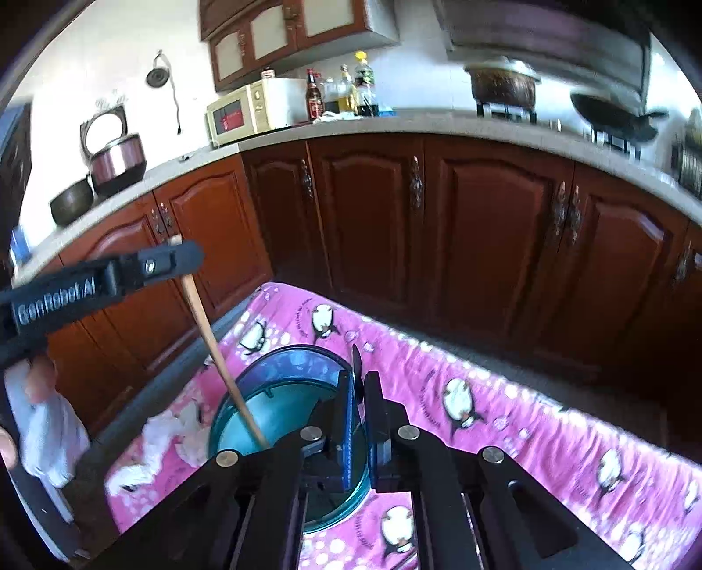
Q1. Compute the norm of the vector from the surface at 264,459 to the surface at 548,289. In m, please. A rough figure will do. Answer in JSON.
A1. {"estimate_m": 0.82}

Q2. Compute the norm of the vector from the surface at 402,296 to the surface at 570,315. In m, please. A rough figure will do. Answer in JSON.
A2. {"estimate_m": 0.60}

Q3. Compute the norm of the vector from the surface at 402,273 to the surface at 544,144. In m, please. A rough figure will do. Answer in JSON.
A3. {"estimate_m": 0.63}

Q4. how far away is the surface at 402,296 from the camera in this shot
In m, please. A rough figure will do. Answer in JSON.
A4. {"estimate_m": 0.99}

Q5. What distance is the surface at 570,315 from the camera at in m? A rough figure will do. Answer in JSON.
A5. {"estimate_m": 0.63}

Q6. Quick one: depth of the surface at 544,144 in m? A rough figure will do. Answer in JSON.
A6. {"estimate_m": 0.41}

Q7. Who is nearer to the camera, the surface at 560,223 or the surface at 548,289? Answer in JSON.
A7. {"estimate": "surface at 560,223"}

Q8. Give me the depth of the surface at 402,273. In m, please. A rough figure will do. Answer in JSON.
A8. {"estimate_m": 0.93}

